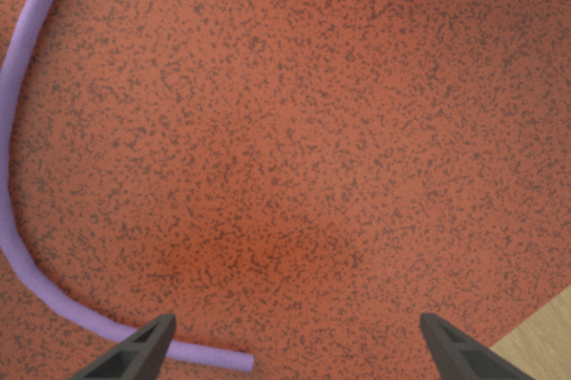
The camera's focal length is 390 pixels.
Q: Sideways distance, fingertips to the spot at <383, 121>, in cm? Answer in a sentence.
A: To be in line with the spot at <383, 121>, the fingertips should slide 3.1 cm to the right.
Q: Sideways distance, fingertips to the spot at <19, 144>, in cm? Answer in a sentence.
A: To be in line with the spot at <19, 144>, the fingertips should slide 8.8 cm to the left.
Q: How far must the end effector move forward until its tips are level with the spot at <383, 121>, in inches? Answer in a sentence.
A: To be level with the spot at <383, 121>, the gripper must still advance 1.6 in.
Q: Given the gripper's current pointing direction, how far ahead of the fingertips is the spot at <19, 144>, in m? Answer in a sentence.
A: Looking down the gripper's axis, the fingertips are behind the spot at <19, 144> by 0.019 m.
